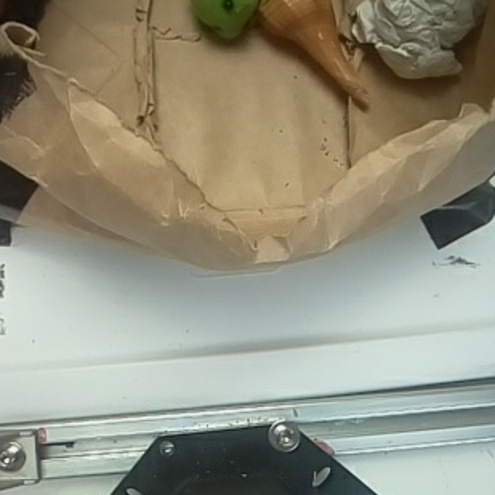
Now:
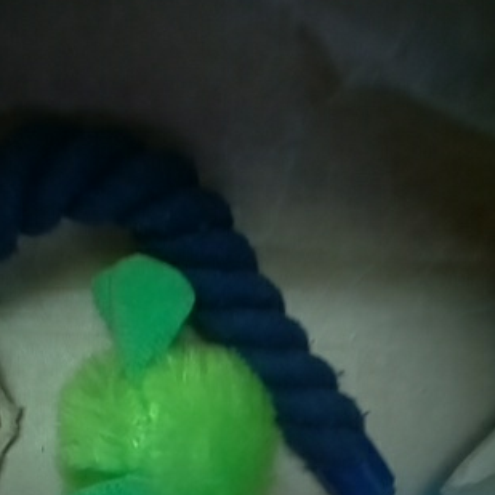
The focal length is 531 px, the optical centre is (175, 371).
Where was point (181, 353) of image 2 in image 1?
out of view
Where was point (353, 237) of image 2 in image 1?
out of view
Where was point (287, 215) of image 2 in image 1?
out of view
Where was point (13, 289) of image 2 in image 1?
out of view
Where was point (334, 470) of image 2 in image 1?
out of view
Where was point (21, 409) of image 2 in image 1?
out of view
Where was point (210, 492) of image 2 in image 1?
out of view
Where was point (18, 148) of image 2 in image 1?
out of view
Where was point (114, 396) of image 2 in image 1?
out of view
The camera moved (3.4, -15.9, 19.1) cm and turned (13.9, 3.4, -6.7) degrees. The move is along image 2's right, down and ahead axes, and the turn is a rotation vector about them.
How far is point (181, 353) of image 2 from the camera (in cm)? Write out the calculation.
Same point in image 1: out of view, so can't triangulate
Estimated depth ≈ 9.2 cm
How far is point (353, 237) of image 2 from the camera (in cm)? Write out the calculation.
Same point in image 1: out of view, so can't triangulate
Estimated depth ≈ 11.9 cm
